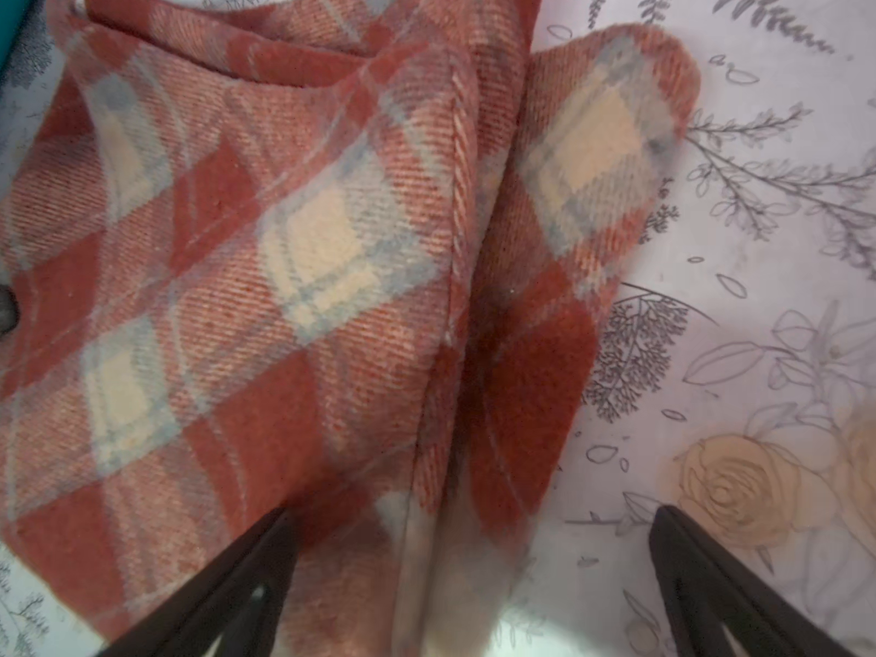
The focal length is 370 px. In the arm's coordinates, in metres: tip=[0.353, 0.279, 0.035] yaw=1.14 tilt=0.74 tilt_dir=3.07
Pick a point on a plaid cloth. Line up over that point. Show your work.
Plaid cloth: at (313, 236)
Going straight down, the gripper lands at: (489, 509)
Gap right in the image ≈ -0.034 m
Gap up in the image ≈ 0.069 m
Image right, in the arm's axes = (cos(yaw), sin(yaw)) = (cos(1.14), sin(1.14)) = (0.418, 0.909)
Image up, in the arm's axes = (-sin(yaw), cos(yaw)) = (-0.909, 0.418)
Move = gap right × image right + gap up × image up = -0.034 × (0.418, 0.909) + 0.069 × (-0.909, 0.418) = (-0.077, -0.002) m
Goal = tip + move = (0.353, 0.279) + (-0.077, -0.002) = (0.276, 0.277) m
Length of the move = √((-0.077)² + (-0.002)²) = 0.077 m
Already lined up (within 0.02 m)? 0.077 ≥ 0.02, so no
